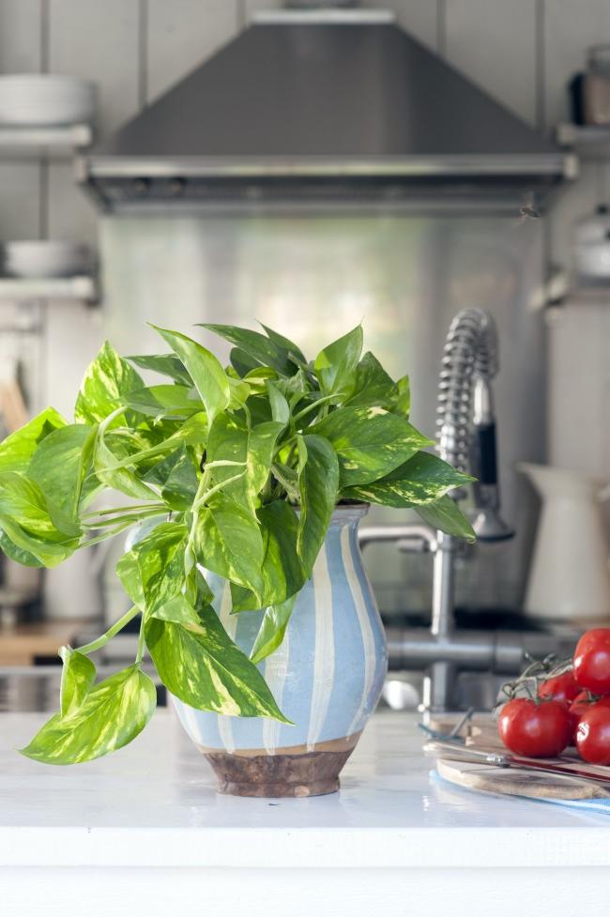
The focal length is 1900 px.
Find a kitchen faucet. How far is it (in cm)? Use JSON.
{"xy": [485, 517], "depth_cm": 250.2}
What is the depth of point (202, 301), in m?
3.909
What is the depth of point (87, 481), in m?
1.608
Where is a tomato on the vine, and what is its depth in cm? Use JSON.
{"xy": [535, 727], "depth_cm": 173.0}
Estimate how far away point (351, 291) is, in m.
3.918
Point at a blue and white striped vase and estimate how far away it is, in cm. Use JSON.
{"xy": [303, 679], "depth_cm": 162.1}
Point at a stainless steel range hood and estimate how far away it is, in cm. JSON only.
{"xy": [323, 127], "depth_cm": 358.0}
